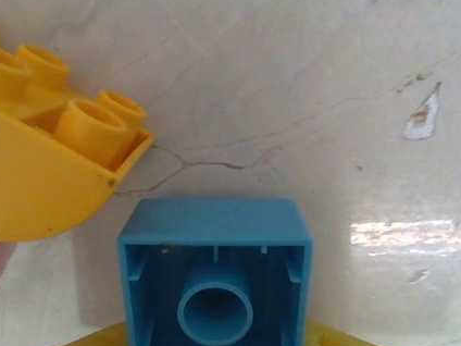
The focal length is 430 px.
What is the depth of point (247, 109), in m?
0.085
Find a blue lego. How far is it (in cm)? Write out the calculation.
Pixel: (216, 269)
Edge pixels: (127, 322), (303, 322)
Size in pixels = 303 - 127 = 176 px
Real size: about 3.0 cm
Distance = focal length * real size / size in pixels = 430 * 3.0 / 176 = 7.3 cm
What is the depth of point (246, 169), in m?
0.089
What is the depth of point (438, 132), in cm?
8.5
